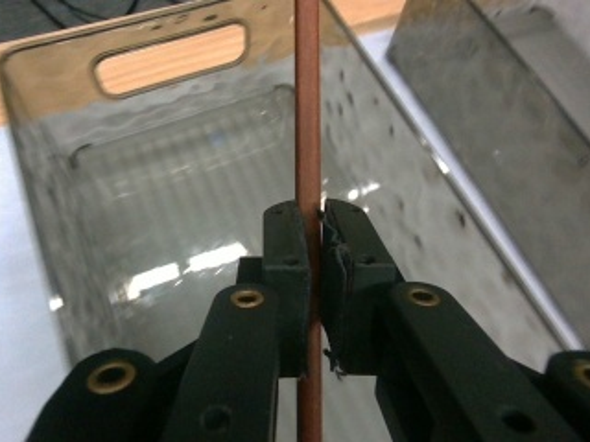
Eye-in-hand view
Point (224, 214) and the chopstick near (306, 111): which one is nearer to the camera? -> The chopstick near (306, 111).
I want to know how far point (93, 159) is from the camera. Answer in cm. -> About 23cm.
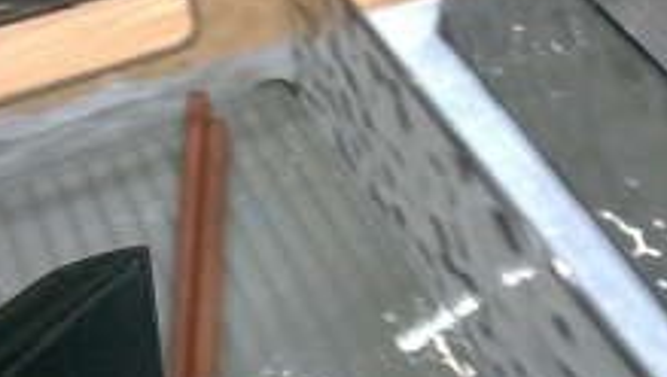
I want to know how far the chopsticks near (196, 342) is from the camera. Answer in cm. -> About 21cm.
